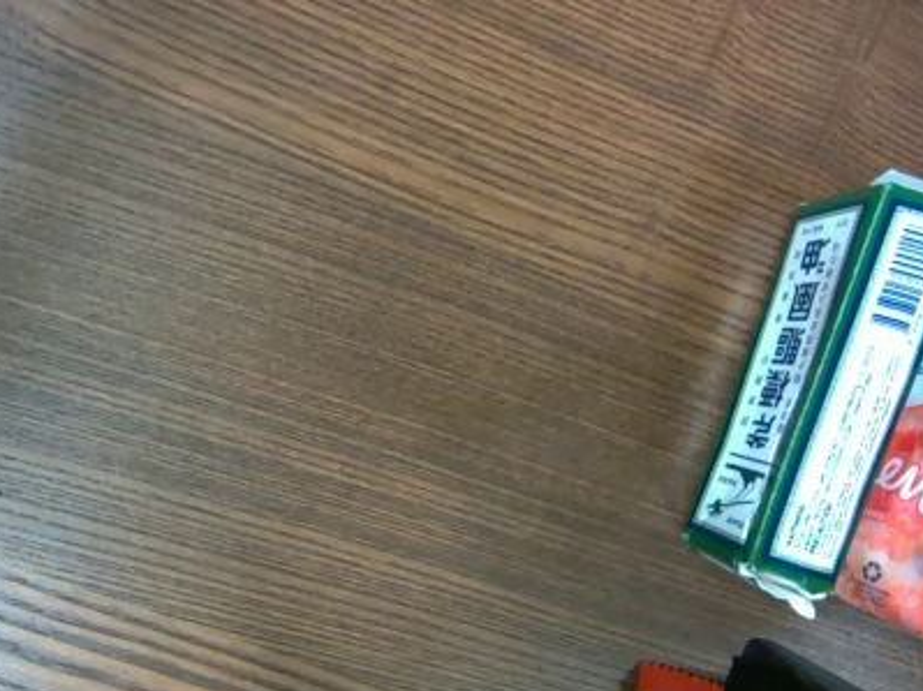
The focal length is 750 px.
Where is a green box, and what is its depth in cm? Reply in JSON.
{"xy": [877, 241], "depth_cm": 16.7}
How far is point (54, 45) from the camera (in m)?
0.178
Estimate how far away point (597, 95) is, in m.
0.191
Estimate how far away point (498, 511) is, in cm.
20.0
